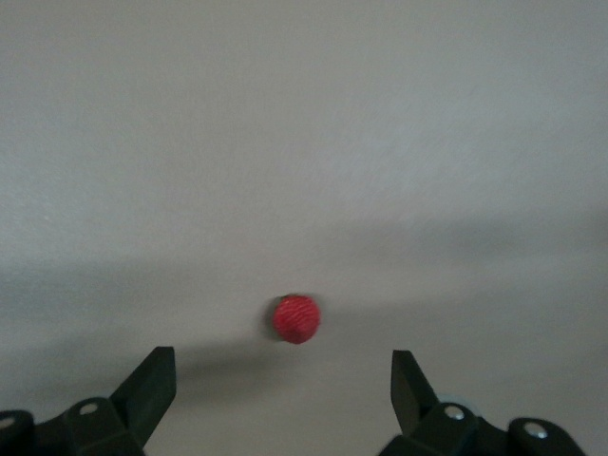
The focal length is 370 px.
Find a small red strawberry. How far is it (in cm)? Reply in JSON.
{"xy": [296, 318], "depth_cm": 23.6}
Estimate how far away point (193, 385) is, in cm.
24.4
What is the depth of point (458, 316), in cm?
27.5
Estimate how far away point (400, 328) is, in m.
0.267
